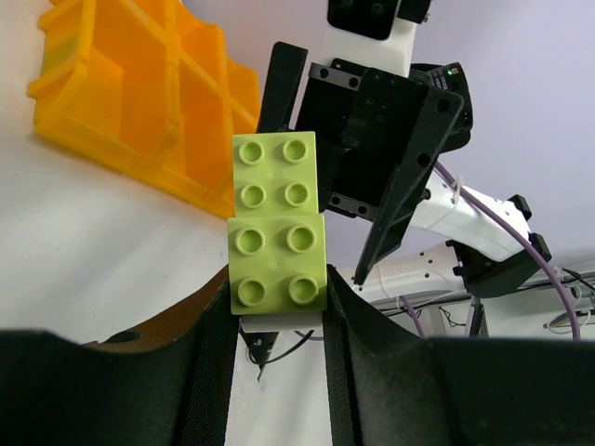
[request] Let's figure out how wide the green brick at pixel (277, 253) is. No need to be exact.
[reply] 0.03 m.
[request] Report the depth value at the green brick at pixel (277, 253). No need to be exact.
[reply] 0.12 m.
